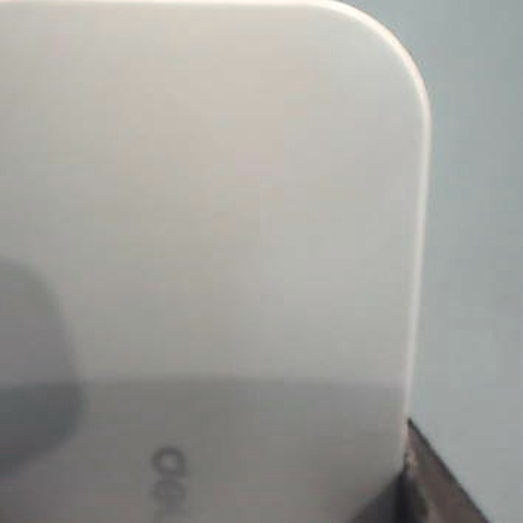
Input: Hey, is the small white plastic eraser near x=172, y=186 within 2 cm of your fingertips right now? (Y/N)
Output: N.
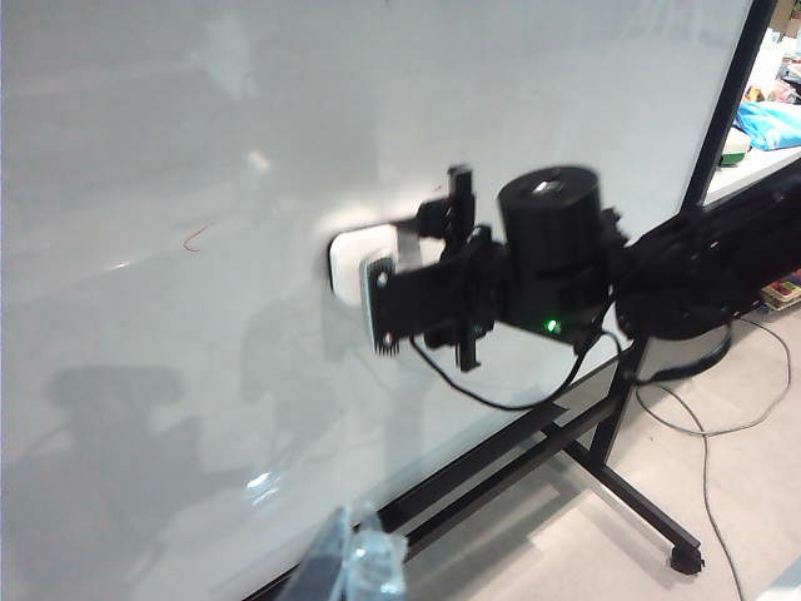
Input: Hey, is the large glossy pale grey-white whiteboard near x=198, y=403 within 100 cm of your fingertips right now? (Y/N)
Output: Y.
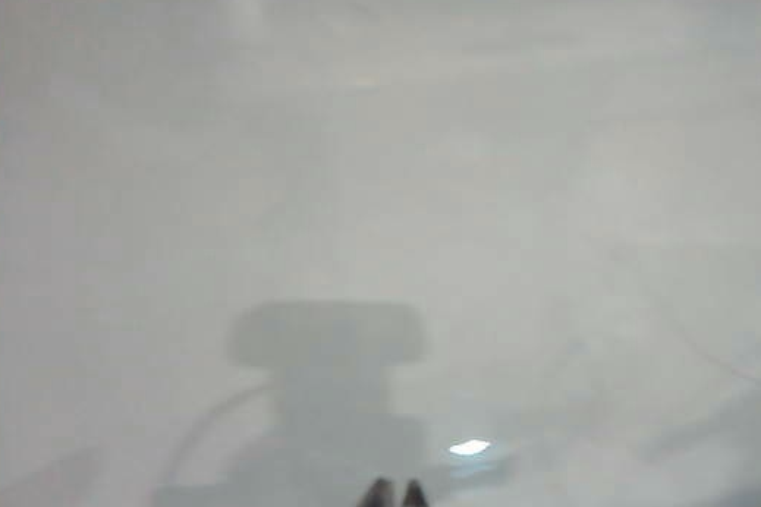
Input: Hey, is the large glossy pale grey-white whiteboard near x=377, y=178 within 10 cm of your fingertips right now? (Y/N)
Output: N.
